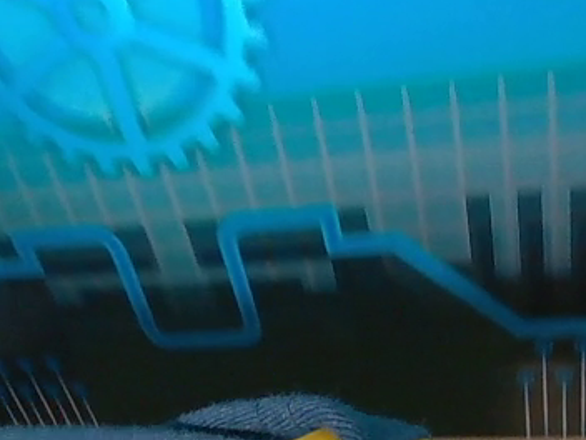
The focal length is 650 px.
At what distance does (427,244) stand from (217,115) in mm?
214

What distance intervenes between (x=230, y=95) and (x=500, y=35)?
222 mm

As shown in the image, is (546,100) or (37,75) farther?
(37,75)

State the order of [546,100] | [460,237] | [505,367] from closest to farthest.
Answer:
[546,100] → [460,237] → [505,367]

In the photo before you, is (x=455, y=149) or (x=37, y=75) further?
(x=37, y=75)

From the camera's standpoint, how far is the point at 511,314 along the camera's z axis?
592 mm

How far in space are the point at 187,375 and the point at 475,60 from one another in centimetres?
45.4

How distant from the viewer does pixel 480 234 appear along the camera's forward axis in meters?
0.56

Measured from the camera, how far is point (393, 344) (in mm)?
642

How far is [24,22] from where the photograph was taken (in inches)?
21.96

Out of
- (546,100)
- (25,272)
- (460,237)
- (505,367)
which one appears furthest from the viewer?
(25,272)

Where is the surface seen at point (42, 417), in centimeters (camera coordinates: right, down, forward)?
(-30.0, 23.8, 81.4)

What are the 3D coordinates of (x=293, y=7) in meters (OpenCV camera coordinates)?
(0.001, -0.162, 0.499)

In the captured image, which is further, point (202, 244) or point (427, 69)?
point (202, 244)

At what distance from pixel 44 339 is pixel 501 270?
1.638ft

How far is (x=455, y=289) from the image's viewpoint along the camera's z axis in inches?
23.35

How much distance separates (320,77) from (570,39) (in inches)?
7.57

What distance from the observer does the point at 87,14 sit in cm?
54.1

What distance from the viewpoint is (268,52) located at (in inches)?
20.58

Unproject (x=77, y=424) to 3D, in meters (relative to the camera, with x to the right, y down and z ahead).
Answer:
(-0.257, 0.245, 0.807)

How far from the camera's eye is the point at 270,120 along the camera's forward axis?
552 mm

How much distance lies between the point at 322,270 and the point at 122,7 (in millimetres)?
285

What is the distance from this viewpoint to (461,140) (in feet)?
1.71
